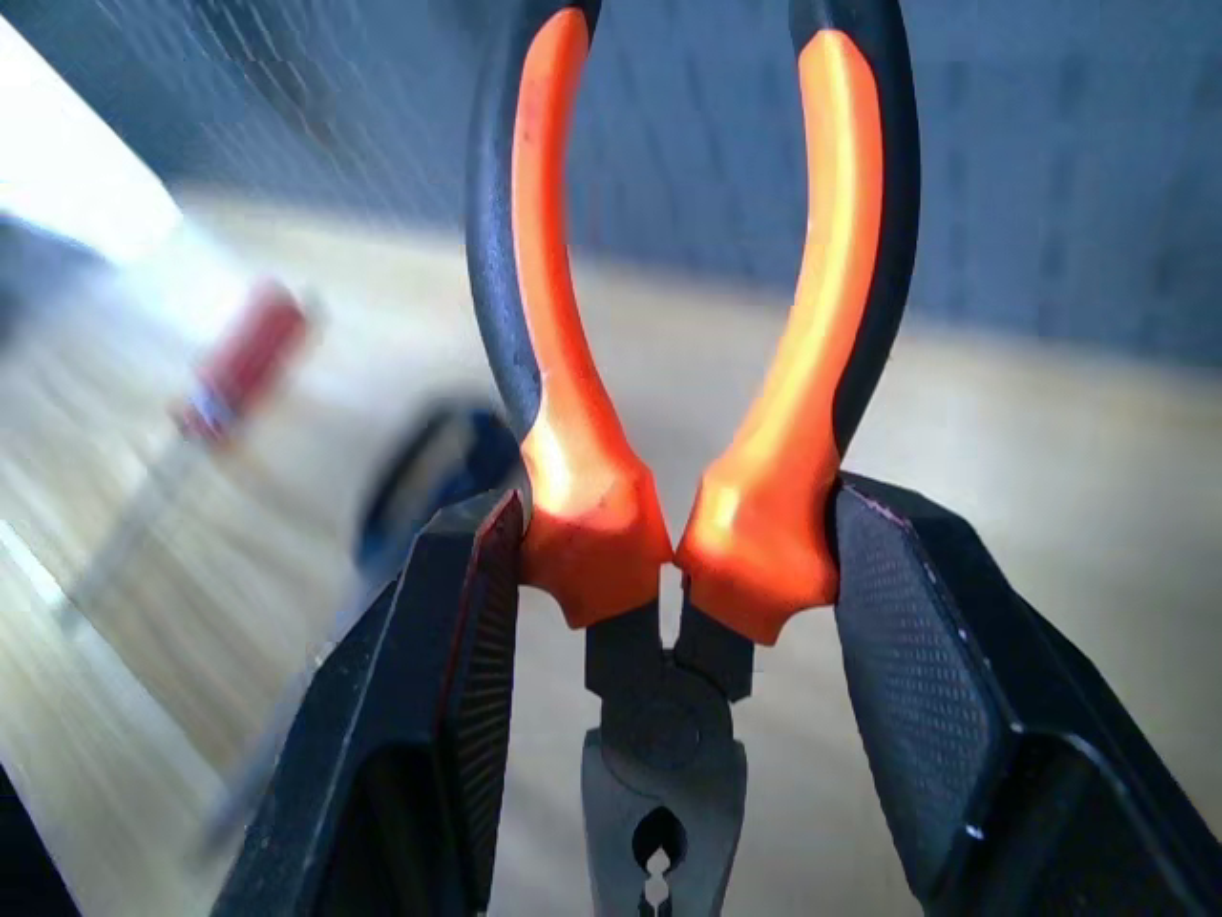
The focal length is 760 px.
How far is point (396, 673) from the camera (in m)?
0.063
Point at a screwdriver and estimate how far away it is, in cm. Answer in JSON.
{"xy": [243, 367], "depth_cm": 40.1}
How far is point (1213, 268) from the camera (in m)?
0.178
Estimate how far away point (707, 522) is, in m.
0.090
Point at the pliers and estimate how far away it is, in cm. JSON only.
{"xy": [663, 763], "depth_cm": 9.2}
